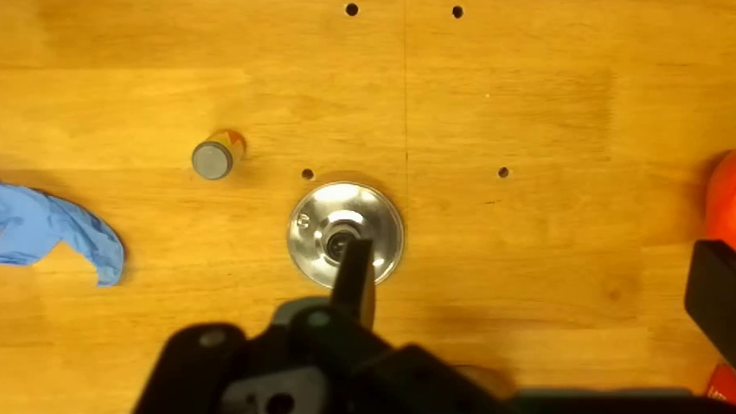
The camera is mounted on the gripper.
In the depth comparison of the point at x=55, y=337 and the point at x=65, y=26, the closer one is the point at x=65, y=26.
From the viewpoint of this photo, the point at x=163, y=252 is 50.5 cm away.
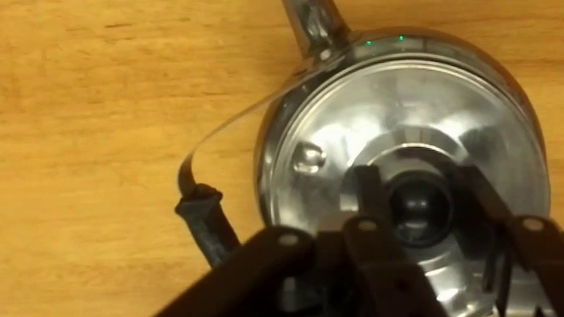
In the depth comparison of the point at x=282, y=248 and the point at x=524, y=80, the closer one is the point at x=282, y=248.
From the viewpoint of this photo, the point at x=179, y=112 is 26.3 cm away.
